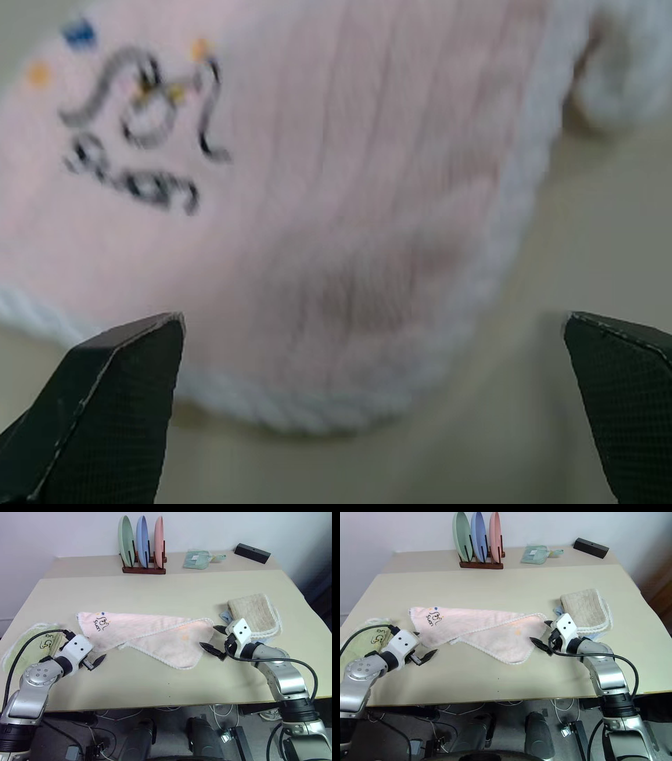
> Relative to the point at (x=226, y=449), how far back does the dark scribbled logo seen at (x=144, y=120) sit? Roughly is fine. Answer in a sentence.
With the point at (x=226, y=449) set to zero depth, the dark scribbled logo seen at (x=144, y=120) sits at 5 centimeters.
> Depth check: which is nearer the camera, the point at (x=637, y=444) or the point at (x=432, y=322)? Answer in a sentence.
Of the point at (x=637, y=444) and the point at (x=432, y=322), nearest the camera position is the point at (x=637, y=444).
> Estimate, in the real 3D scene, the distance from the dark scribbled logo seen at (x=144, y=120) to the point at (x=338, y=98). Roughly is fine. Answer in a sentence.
The straight-line distance between the dark scribbled logo seen at (x=144, y=120) and the point at (x=338, y=98) is 7 centimeters.
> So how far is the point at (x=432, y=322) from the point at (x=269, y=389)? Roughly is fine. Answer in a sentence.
The estimated distance from the point at (x=269, y=389) to the point at (x=432, y=322) is 4 centimeters.
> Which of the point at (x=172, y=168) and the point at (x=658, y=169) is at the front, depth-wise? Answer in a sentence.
Of the point at (x=172, y=168) and the point at (x=658, y=169), nearest the camera position is the point at (x=658, y=169).
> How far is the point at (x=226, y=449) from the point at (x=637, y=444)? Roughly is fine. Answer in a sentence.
A straight line from the point at (x=226, y=449) to the point at (x=637, y=444) would be 8 centimeters long.
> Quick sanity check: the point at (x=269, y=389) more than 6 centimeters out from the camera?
yes
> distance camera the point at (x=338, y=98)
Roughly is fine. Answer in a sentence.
The camera's distance to the point at (x=338, y=98) comes out to 13 centimeters.
